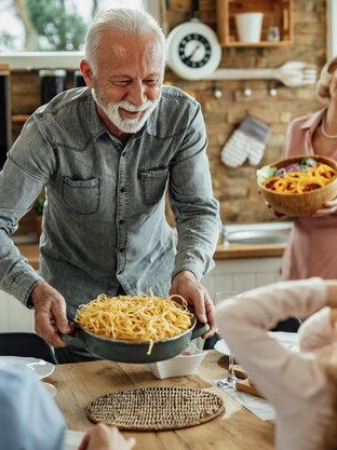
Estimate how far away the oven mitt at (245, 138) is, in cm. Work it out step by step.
Endpoints: (258, 119), (231, 168)
Actual span ~ 33.6 cm
Apparent span = sqrt((258 - 231)**2 + (168 - 119)**2) = 56 px
Focal length ~ 830 px
Distance from the camera = focal length * actual span / apparent span = 830 * 33.6 / 56 = 498.0 cm
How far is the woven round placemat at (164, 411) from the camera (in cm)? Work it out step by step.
Endpoints: (85, 411), (225, 406)
Actual span ~ 33.5 cm
Apparent span = sqrt((225 - 85)**2 + (411 - 406)**2) = 140 px
Distance from the camera = focal length * actual span / apparent span = 830 * 33.5 / 140 = 198.6 cm
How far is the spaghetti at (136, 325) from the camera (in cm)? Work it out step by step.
Endpoints: (76, 323), (196, 323)
Actual span ~ 29.0 cm
Apparent span = 196 - 76 = 120 px
Distance from the camera = focal length * actual span / apparent span = 830 * 29.0 / 120 = 200.6 cm
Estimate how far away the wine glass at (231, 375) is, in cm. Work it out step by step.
Endpoints: (226, 291), (226, 388)
Actual span ~ 25.8 cm
Apparent span = 388 - 291 = 97 px
Distance from the camera = focal length * actual span / apparent span = 830 * 25.8 / 97 = 220.8 cm
